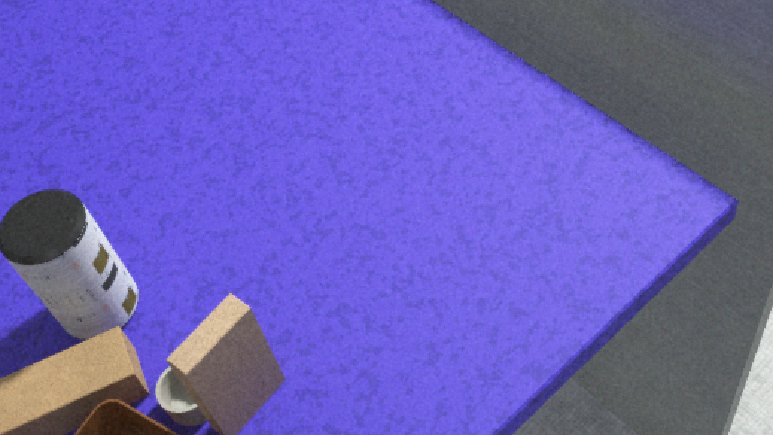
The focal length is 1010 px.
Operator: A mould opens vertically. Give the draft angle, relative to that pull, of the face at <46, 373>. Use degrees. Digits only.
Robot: 90
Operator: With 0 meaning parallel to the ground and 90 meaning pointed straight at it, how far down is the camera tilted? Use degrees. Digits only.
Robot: 54
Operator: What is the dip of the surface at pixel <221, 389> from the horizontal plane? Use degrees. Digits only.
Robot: 90
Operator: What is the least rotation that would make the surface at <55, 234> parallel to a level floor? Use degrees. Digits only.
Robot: 0
